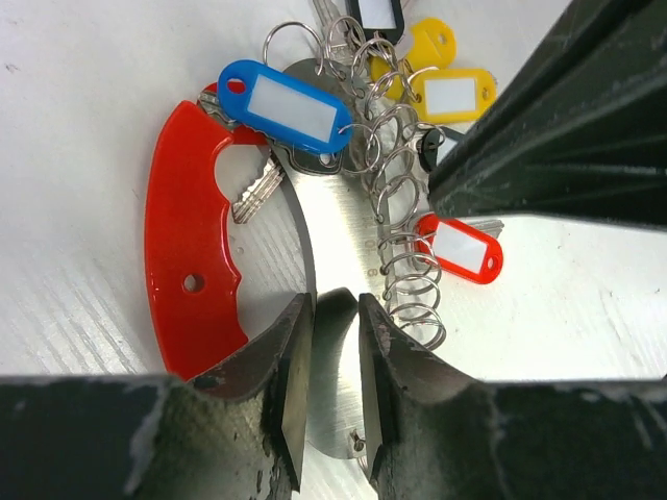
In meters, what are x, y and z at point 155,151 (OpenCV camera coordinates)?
(-0.057, -0.030, 0.125)

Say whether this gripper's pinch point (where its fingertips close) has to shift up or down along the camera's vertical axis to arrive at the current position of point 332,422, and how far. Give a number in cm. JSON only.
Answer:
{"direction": "down", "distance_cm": 4.6}

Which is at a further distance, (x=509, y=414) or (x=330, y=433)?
(x=330, y=433)

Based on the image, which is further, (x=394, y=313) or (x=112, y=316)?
(x=394, y=313)

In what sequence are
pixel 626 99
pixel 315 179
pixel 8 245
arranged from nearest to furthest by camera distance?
1. pixel 626 99
2. pixel 8 245
3. pixel 315 179

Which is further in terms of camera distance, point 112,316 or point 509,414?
point 112,316

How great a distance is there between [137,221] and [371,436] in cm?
9.6

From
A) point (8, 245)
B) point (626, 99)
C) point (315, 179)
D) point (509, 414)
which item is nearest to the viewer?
point (509, 414)

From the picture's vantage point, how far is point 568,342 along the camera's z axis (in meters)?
0.201

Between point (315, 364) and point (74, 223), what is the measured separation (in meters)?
0.092

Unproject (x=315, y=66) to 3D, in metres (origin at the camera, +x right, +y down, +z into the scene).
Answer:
(-0.009, -0.068, 0.151)

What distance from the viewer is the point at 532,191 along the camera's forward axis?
0.111 m

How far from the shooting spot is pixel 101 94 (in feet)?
0.417

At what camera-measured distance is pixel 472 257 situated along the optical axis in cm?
17.6

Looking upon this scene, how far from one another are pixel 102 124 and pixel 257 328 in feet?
0.272

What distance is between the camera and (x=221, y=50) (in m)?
0.142

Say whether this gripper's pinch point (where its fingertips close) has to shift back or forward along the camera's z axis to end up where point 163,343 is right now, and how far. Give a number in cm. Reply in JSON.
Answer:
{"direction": "back", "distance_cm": 2.5}

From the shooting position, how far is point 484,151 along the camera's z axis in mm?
108

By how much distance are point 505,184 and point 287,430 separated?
0.083 metres

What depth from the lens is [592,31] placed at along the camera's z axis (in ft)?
0.268

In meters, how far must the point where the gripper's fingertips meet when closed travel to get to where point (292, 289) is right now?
0.016

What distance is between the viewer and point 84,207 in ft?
0.408

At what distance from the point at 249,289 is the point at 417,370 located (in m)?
0.079

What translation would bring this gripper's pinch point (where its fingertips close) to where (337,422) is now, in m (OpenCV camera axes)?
(0.001, 0.046, 0.003)

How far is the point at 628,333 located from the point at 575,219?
0.146 metres

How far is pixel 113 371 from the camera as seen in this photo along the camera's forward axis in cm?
12.6

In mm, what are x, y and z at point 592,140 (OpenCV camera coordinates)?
(57, -25, 91)
